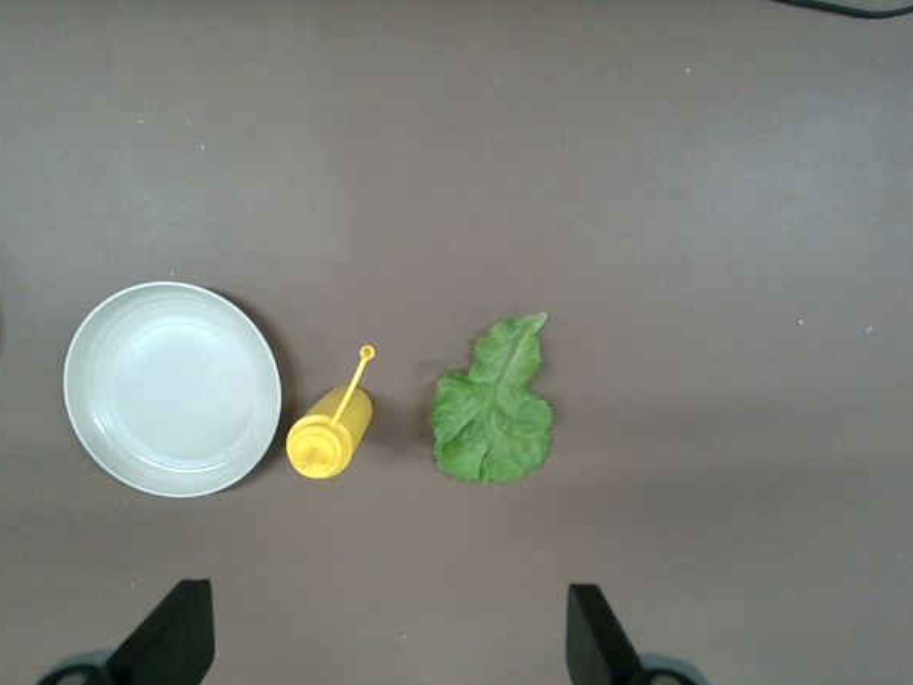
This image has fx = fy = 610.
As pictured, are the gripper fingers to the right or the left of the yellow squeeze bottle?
right
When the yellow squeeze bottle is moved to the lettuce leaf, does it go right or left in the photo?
right
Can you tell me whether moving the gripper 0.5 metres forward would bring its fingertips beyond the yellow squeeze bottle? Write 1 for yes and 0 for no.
1
